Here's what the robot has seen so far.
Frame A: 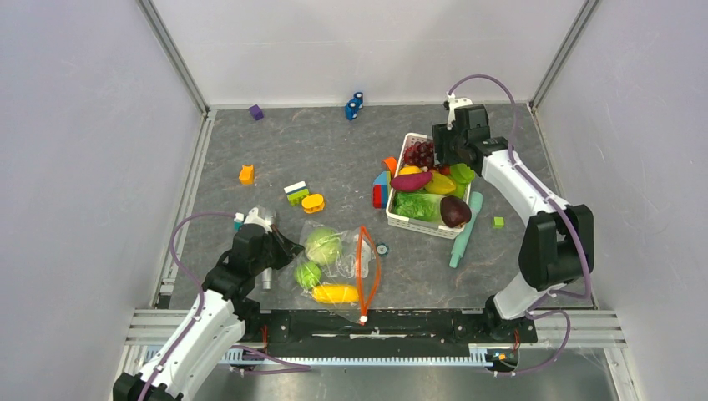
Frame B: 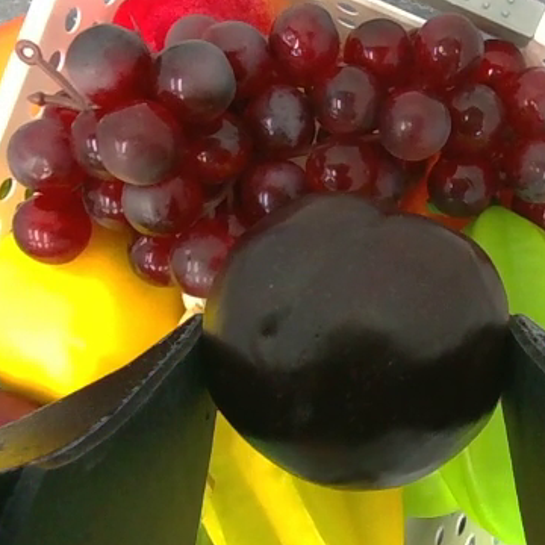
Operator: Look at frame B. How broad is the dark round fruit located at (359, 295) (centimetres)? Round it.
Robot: ~6 cm
